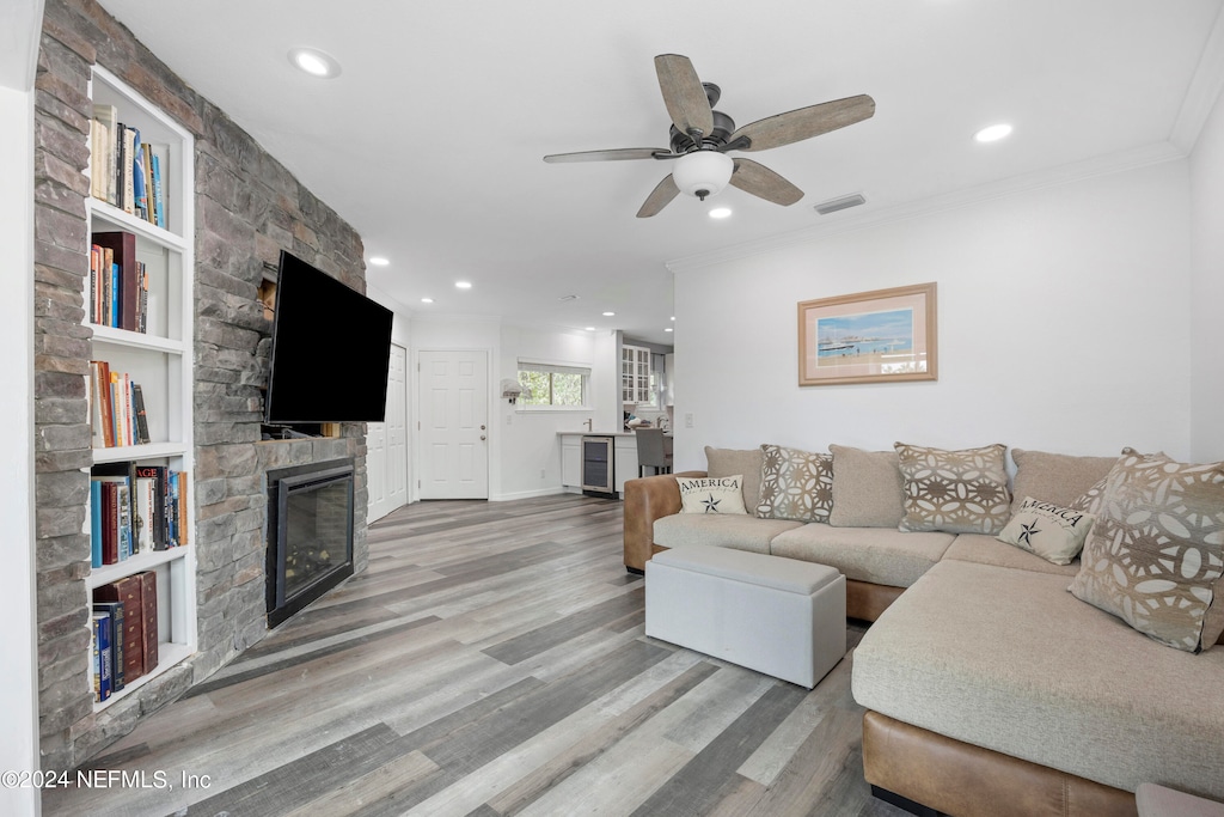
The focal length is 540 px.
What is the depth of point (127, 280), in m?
1.912
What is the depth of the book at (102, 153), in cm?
184.2
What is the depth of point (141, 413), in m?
1.999
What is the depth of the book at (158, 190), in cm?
210.7
